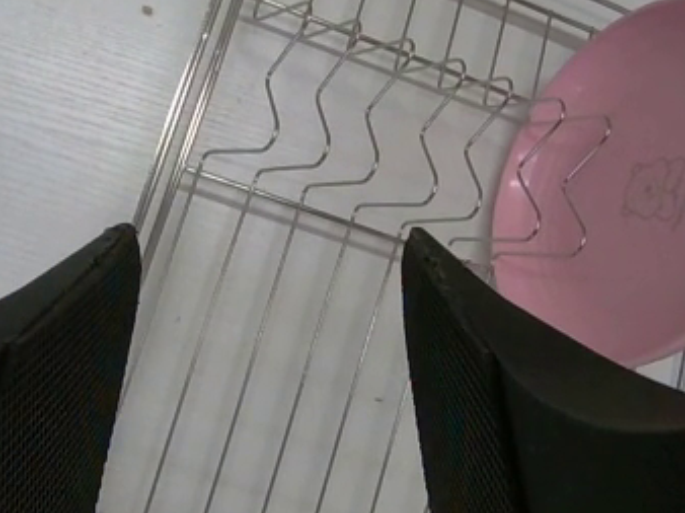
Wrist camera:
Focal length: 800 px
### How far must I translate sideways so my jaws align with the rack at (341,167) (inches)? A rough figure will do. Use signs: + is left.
-1

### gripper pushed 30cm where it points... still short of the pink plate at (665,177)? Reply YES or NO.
NO

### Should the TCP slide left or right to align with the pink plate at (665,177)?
right

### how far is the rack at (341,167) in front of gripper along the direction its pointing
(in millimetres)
216

